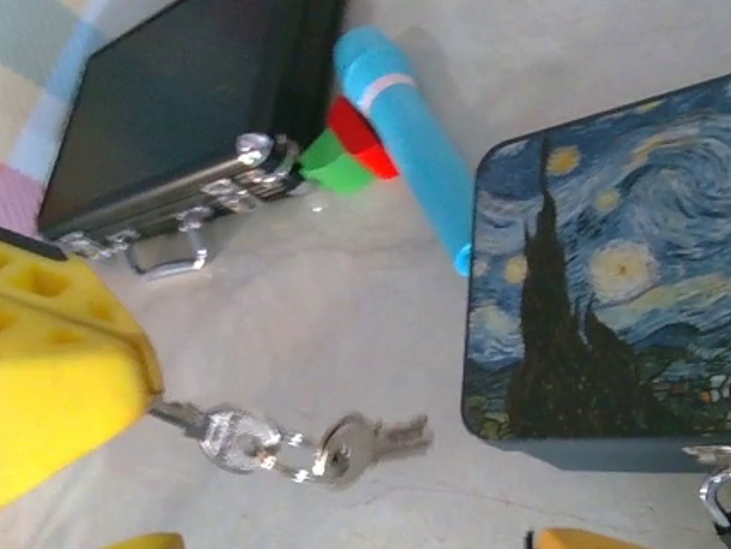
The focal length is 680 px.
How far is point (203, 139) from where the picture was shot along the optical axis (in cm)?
47.1

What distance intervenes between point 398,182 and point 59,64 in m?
0.472

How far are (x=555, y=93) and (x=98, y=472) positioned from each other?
42.2cm

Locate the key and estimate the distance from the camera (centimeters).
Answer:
(234,438), 13.4 centimeters

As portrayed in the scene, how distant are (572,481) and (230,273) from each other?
298mm

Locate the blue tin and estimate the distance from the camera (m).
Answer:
(700,295), 0.216 m

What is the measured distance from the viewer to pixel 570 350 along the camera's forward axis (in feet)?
0.772

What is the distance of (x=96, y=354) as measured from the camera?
12.0 centimetres

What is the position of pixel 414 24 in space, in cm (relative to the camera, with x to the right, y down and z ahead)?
(3.4, -17.5, 48.4)

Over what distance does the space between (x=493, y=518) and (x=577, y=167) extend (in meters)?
0.161

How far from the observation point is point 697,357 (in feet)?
0.687

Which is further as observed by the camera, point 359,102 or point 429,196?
point 359,102

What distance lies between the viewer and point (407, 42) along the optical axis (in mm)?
481

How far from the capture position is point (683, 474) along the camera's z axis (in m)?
0.266

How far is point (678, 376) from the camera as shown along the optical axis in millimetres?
210

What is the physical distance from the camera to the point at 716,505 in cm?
22.4

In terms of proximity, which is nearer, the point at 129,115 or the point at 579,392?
the point at 579,392

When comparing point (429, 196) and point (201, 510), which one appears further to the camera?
point (201, 510)

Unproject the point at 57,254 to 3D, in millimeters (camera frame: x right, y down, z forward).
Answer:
(-68, -4, 147)
